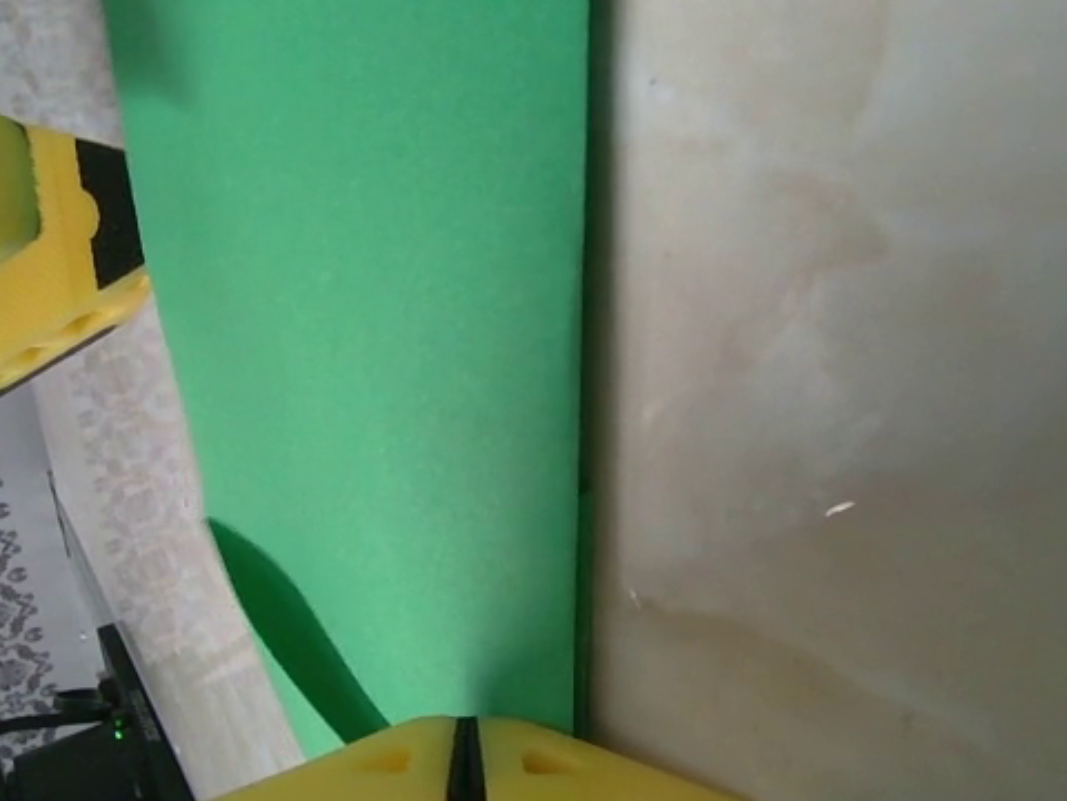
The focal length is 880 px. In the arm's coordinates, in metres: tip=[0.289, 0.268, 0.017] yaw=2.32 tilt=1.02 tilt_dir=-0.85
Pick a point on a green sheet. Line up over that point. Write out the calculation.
Green sheet: pixel (379, 285)
Going straight down, the gripper lands at: (547, 723)
Gap right in the picture ≈ -0.021 m
Gap up in the picture ≈ 0.046 m
Picture right, in the arm's axes = (cos(yaw), sin(yaw)) = (cos(2.32), sin(2.32)) = (-0.681, 0.732)
Picture up, in the arm's axes = (-sin(yaw), cos(yaw)) = (-0.732, -0.681)
Move = gap right × picture right + gap up × picture up = -0.021 × (-0.681, 0.732) + 0.046 × (-0.732, -0.681) = (-0.019, -0.047) m
Target = tip + move = (0.289, 0.268) + (-0.019, -0.047) = (0.270, 0.221) m
Length of the move = √((-0.019)² + (-0.047)²) = 0.051 m
Already lined up (within 0.02 m)? 0.051 ≥ 0.02, so no
